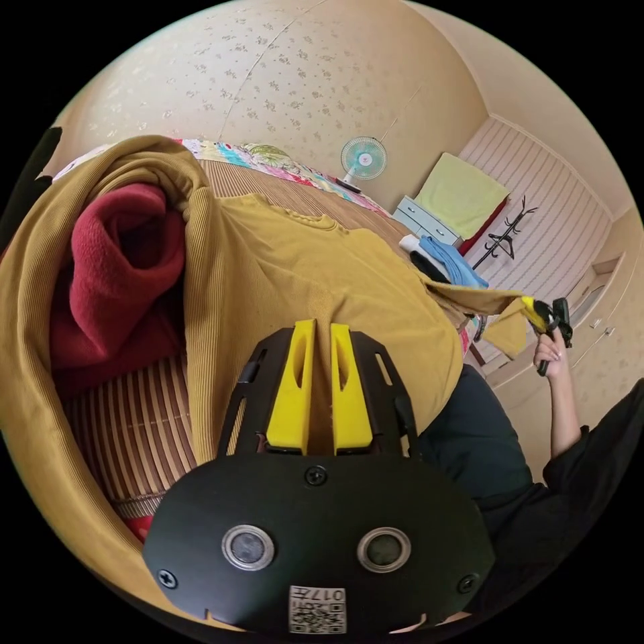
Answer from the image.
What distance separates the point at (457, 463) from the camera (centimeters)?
27.9 centimeters

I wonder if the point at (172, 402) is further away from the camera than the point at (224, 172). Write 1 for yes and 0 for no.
0

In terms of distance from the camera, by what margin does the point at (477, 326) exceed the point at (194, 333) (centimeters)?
69.8 centimeters

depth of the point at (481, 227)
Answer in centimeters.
185.1 centimeters

